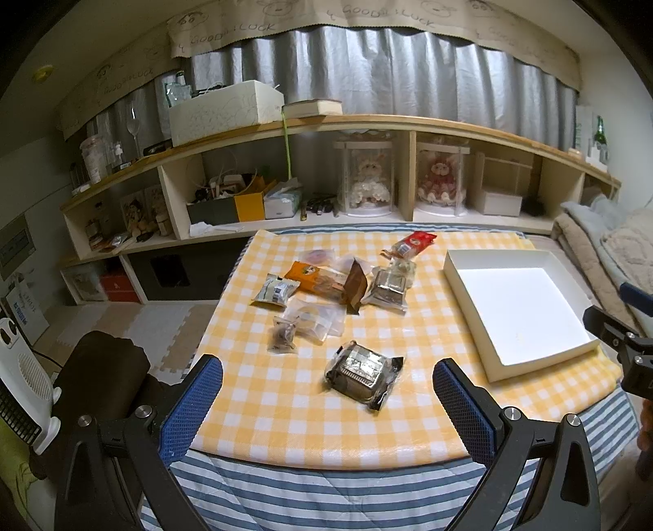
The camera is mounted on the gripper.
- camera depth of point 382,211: 789 mm
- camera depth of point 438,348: 362 mm
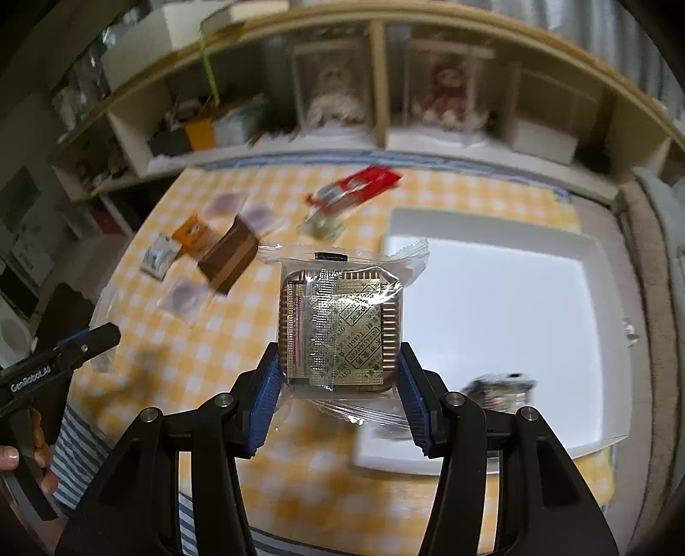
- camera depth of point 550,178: 355 mm
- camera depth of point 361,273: 109 mm
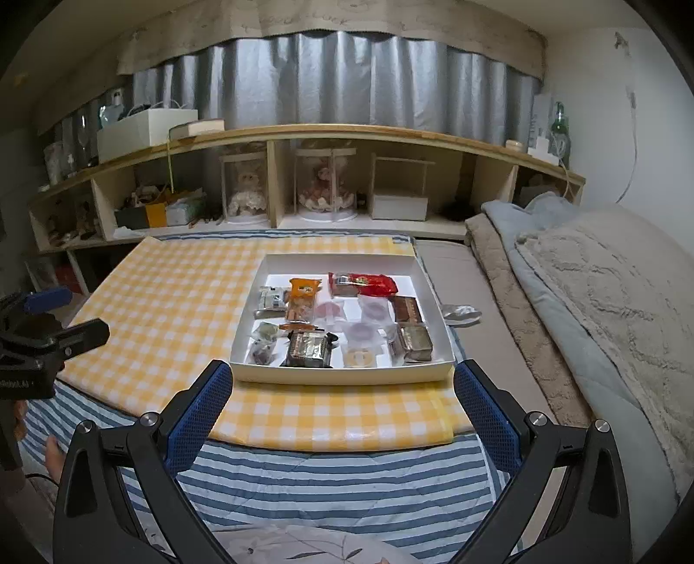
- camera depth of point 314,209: 754 mm
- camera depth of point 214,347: 387 mm
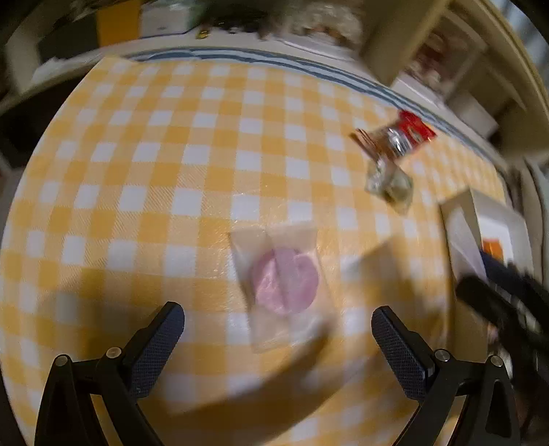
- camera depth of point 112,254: 102 mm
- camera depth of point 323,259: 138 mm
